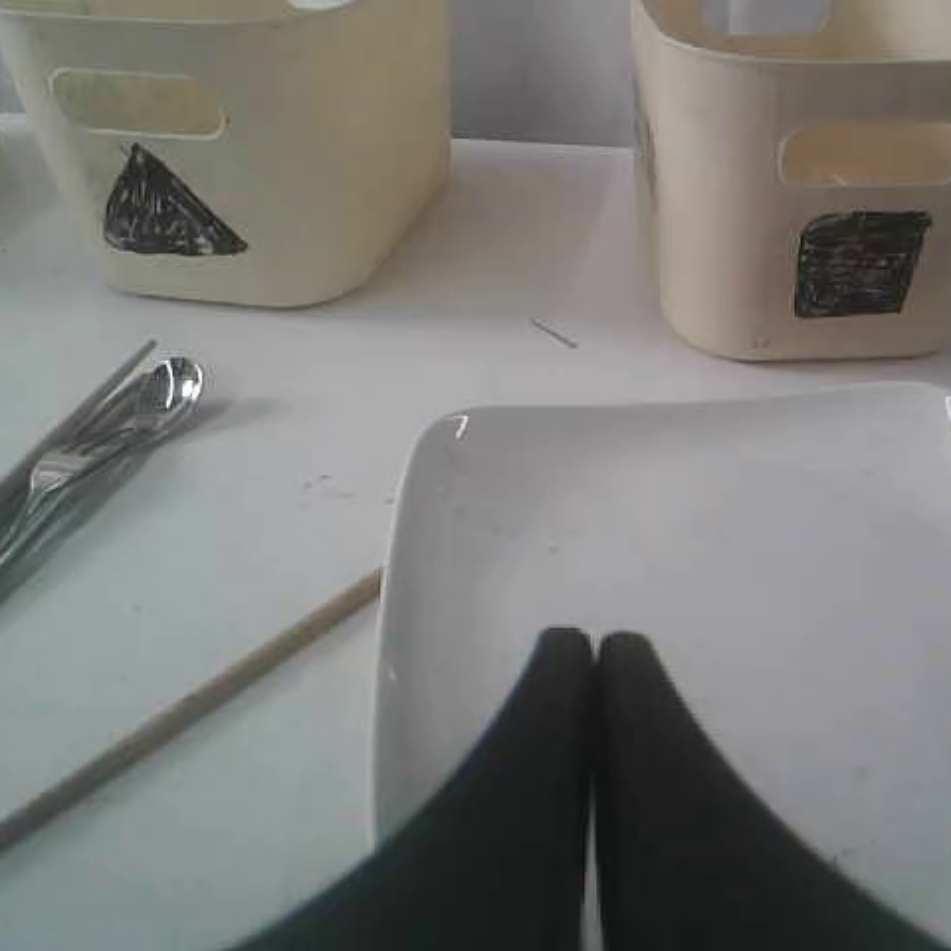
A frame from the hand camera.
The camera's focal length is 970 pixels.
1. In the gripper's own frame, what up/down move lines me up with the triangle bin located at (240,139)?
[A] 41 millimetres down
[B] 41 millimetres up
B
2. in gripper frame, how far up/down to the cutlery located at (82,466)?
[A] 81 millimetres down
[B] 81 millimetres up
A
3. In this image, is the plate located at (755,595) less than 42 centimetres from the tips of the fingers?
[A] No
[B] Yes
B
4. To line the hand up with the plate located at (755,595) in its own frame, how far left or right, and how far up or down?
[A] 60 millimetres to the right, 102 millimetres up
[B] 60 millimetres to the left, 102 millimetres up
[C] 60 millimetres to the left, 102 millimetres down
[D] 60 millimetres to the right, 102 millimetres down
D
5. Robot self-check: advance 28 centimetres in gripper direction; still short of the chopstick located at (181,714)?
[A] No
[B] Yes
A
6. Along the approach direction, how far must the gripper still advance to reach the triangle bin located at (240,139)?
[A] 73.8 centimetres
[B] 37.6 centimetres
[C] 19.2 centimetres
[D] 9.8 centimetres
B
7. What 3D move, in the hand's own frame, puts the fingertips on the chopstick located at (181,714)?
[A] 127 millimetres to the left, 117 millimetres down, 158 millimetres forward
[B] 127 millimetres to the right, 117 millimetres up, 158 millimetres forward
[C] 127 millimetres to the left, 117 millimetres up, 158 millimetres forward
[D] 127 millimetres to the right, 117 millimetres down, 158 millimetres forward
A
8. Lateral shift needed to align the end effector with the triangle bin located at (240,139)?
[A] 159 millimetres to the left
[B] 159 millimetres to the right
A
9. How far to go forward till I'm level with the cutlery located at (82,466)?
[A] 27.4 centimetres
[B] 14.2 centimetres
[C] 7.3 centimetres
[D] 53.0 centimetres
A
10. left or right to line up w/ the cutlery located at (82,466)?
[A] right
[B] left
B
